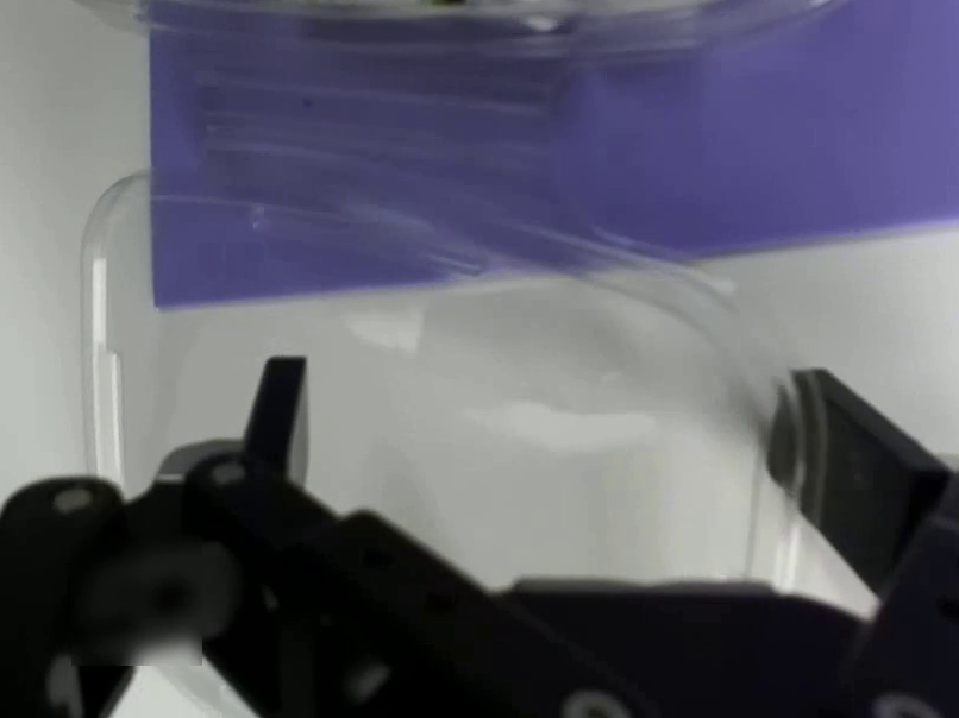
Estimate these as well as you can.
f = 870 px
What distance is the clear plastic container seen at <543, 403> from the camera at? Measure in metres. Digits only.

0.192

